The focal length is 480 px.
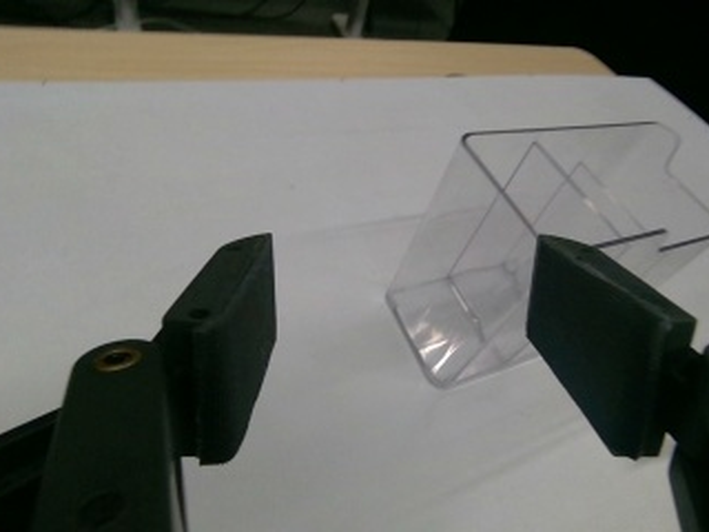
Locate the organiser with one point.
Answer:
(486, 233)

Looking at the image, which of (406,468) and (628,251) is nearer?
(628,251)

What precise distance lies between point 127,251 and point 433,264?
0.473 ft

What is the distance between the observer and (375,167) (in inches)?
12.42

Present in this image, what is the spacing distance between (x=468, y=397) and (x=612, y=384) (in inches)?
6.00

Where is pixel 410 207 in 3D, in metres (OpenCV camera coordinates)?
(0.036, -0.037, 0.300)

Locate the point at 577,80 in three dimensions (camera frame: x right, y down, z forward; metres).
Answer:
(0.229, -0.190, 0.484)

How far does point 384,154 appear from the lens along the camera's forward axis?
327 millimetres

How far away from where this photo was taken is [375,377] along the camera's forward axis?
22.2 cm

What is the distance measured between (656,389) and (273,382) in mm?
161

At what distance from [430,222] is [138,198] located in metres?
0.153

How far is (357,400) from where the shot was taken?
21.3 cm

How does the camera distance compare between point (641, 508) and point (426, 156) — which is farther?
point (426, 156)

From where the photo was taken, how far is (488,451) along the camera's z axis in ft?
0.697

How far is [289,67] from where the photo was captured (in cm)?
39.9

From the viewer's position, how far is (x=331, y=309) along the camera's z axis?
23.9cm

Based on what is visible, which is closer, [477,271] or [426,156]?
[477,271]

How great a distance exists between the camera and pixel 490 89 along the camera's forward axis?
424mm
